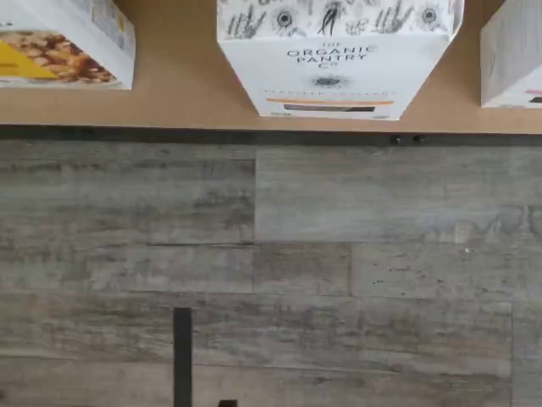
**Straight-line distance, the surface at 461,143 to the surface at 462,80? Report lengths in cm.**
Estimated: 8.4 centimetres.

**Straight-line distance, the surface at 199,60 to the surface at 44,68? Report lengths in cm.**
Estimated: 12.5 centimetres.

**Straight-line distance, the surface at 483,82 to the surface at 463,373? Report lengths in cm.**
Estimated: 26.7 centimetres.

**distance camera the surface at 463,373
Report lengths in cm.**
The surface at 463,373 sits about 48.7 centimetres away.

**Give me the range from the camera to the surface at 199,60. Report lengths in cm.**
It's 44.9 centimetres away.

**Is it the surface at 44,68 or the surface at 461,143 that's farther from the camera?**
The surface at 461,143 is the more distant one.

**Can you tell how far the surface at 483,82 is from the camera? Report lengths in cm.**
About 42.0 centimetres.

